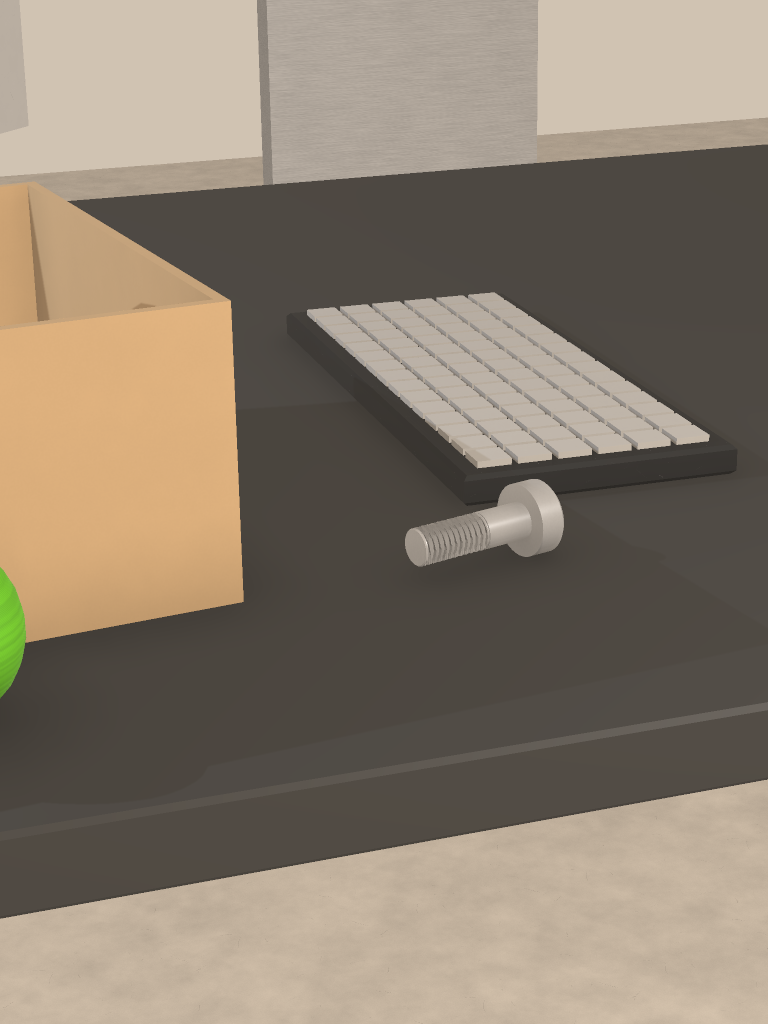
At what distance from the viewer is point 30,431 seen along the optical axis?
0.76 m

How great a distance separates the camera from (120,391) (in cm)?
76.6

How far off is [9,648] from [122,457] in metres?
0.11

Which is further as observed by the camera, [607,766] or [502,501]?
[502,501]

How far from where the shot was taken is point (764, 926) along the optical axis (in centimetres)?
187.8

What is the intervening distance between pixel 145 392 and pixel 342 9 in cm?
179.3

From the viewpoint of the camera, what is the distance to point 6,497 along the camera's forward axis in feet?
2.49

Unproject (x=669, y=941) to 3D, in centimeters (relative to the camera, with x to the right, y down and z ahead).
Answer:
(25.3, 38.0, 185.7)

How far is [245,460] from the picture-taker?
97.6 centimetres

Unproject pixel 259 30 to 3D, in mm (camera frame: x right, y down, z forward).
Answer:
(-148, -571, 2489)

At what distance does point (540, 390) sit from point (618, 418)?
0.184 ft

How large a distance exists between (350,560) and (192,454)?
0.10 m

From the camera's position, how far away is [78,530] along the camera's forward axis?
77.5cm

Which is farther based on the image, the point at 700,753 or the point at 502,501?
the point at 502,501

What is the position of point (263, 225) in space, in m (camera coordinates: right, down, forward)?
(-0.084, -0.199, 1.459)

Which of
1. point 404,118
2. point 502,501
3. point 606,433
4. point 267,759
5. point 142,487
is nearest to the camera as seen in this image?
point 267,759

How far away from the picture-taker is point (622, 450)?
3.070 feet

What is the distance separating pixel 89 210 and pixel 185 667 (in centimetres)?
82.0

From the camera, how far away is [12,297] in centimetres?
100.3

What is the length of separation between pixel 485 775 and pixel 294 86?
6.220 ft

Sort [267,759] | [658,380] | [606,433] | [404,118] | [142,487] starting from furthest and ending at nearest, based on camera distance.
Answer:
[404,118] > [658,380] > [606,433] > [142,487] > [267,759]

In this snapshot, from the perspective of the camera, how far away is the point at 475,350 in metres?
1.09

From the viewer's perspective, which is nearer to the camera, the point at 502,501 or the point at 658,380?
the point at 502,501
